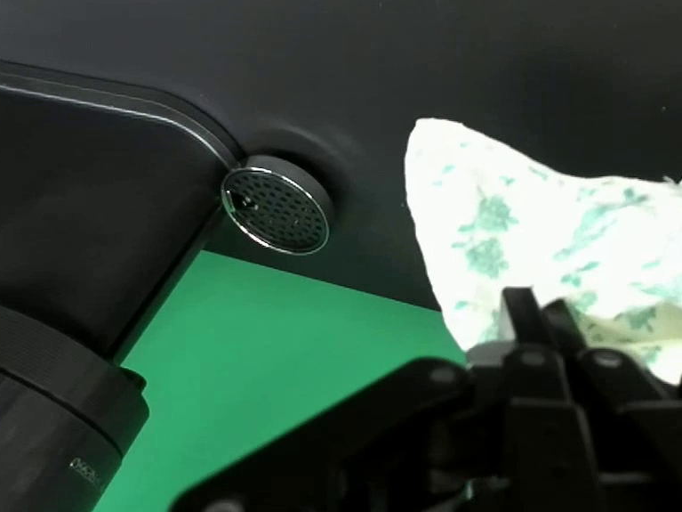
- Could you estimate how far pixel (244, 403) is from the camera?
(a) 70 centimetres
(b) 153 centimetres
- a
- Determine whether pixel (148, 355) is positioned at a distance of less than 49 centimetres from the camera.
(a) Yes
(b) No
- b
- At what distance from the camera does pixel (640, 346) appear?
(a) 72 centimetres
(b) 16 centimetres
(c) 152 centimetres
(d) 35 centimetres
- b
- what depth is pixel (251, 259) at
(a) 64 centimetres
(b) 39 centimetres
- a
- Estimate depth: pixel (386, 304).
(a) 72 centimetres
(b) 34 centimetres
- a
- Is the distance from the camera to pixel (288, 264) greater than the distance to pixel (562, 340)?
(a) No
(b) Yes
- b
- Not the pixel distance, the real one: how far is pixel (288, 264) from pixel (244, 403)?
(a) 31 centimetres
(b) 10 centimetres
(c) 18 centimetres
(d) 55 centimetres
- c
